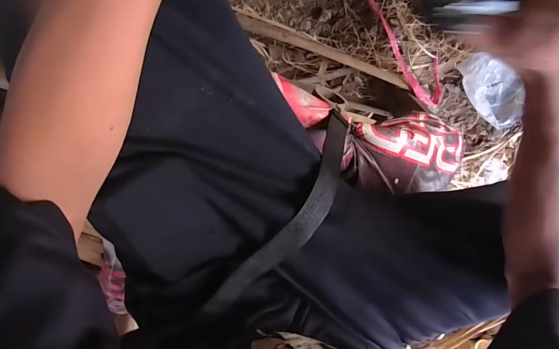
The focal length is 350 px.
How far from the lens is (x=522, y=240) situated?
25.1 cm

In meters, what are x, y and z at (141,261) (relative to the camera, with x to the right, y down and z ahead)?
(-0.120, 0.075, 0.280)

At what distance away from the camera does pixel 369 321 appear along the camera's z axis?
347mm

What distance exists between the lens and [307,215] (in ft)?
0.895

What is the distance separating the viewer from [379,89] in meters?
0.610

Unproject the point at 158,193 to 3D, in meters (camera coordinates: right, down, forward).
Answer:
(-0.089, 0.015, 0.247)

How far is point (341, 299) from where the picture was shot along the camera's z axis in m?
0.324

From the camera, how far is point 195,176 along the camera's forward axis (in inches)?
9.70

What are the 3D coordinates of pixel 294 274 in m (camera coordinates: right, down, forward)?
(0.011, 0.086, 0.294)

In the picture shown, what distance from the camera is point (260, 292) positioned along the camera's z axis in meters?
0.304

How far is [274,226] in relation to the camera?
270 mm

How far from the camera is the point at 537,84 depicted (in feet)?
0.489
